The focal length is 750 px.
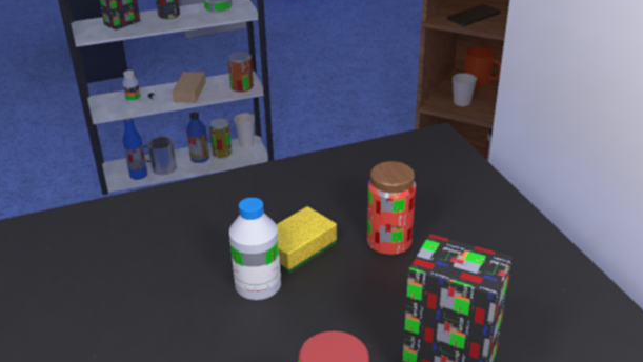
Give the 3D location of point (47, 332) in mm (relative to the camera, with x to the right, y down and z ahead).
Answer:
(-350, 193, 937)

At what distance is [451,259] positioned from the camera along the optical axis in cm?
78.7

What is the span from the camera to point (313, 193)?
1179 millimetres

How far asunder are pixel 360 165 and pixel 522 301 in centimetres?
37.6

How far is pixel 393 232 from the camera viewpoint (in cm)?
102.3

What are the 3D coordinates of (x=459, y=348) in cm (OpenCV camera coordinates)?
(14.7, 17.9, 80.3)

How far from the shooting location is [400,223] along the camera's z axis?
1.017 m

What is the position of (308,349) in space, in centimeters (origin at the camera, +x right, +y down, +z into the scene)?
(-1.2, 16.2, 71.5)

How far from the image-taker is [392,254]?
41.21 inches

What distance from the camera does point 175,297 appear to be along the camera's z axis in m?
0.988

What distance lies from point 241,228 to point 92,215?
1.081ft

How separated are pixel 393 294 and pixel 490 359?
7.39 inches

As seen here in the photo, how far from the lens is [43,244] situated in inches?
42.65

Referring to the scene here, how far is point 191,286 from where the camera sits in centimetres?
100.4

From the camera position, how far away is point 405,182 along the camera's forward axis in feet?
3.238
